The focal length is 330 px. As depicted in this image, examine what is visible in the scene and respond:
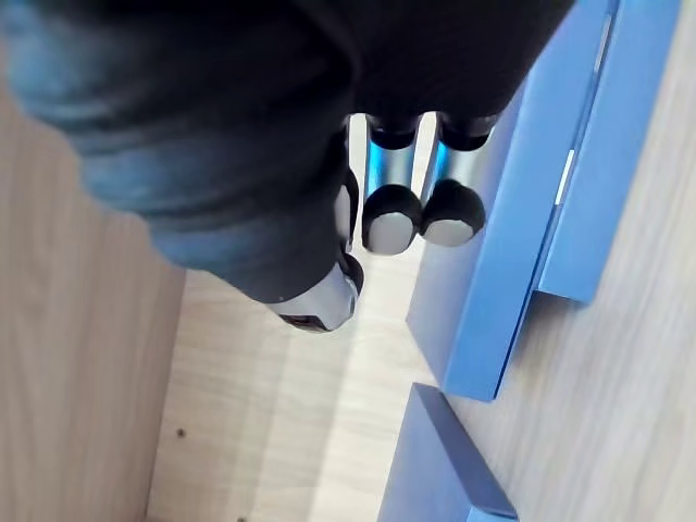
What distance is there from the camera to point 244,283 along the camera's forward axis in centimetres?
7.2

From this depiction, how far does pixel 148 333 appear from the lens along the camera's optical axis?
14.93 inches

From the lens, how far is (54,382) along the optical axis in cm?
25.4

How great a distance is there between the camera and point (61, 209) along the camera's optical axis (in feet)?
0.766

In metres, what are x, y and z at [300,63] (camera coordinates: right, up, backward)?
(-0.006, 0.032, -0.050)

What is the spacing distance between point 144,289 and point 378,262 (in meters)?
0.284

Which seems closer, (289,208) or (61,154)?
(289,208)

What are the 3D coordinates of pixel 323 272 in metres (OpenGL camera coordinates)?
(-0.004, 0.000, -0.083)

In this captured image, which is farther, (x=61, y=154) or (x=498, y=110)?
(x=61, y=154)

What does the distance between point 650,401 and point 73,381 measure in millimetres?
400

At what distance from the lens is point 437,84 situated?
0.230 ft

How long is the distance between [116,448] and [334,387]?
0.260m

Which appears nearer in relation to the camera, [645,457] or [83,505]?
[645,457]

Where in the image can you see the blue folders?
(511, 218)

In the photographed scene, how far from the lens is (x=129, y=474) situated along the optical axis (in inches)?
15.44

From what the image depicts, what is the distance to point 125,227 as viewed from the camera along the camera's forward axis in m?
0.307

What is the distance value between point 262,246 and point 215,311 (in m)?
0.421

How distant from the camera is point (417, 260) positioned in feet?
1.448
